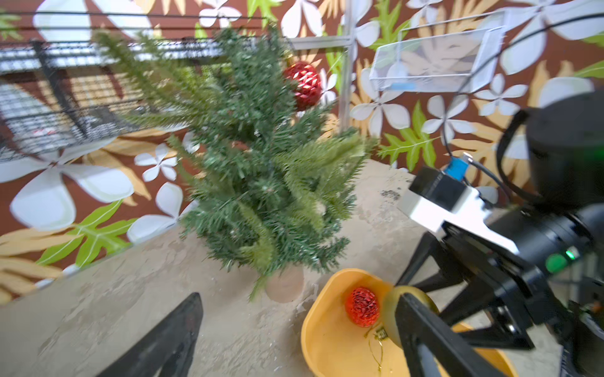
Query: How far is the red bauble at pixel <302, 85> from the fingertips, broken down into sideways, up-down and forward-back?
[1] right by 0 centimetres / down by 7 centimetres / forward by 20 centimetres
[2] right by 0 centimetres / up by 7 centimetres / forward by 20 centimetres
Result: [2]
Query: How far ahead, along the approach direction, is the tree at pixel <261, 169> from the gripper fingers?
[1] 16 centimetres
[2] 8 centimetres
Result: [1]
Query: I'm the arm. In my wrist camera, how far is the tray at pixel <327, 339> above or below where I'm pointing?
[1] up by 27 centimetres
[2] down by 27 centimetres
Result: [2]
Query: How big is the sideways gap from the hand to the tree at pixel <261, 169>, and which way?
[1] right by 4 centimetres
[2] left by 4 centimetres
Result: [2]
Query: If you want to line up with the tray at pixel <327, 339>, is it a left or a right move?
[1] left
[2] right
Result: [2]
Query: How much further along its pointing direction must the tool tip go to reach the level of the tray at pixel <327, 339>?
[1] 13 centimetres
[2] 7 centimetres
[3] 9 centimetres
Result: [1]
